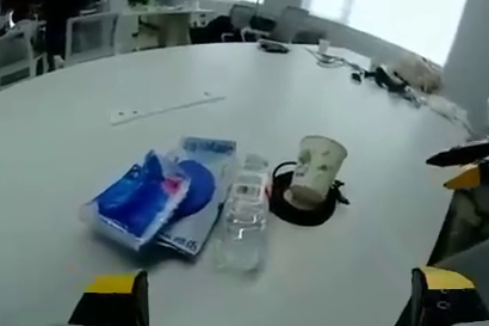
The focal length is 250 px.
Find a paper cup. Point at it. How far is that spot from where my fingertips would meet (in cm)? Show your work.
Where the fingertips would meet: at (267, 263), depth ~ 12.4 cm
Paper cup: at (321, 153), depth ~ 35.1 cm
Ahead = object depth - fingertip depth = 35.1 - 12.4 = 22.7 cm
Right of the fingertips ~ 7.1 cm
Down from the fingertips ~ -6.8 cm
Distance = sqrt(ahead**2 + right**2 + down**2) = sqrt(22.7**2 + 7.1**2 + (-6.8)**2) = 24.7 cm
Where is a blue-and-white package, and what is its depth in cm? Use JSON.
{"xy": [132, 209], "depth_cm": 24.5}
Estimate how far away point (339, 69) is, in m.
1.13
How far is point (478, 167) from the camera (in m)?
0.23
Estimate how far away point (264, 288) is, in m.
0.25
